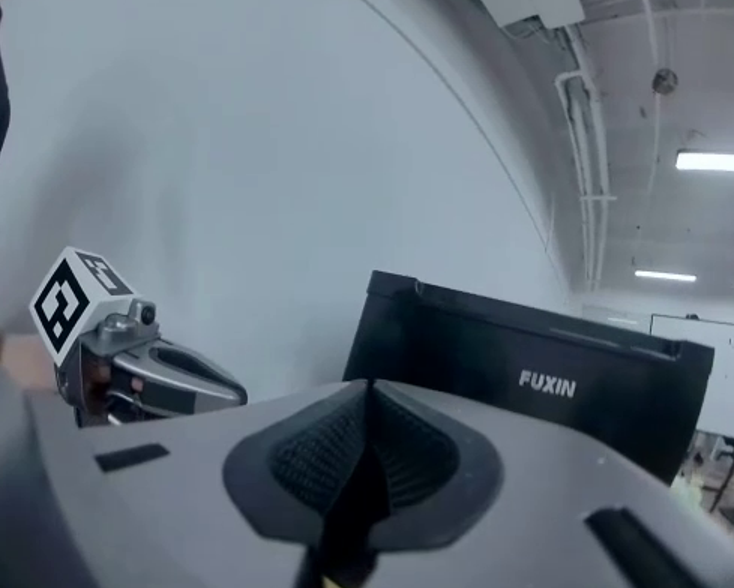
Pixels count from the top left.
The z-distance from the camera to pixel column 494, row 269 is 118.4 cm.
The z-distance from the camera to pixel column 368, row 198 is 59.8 cm.
The z-distance from the camera to pixel column 243, row 368 is 47.2 cm.
The z-distance from the camera to pixel column 239, row 240 is 42.4 cm.
The z-distance from the camera to pixel column 230, row 120 is 35.3 cm.
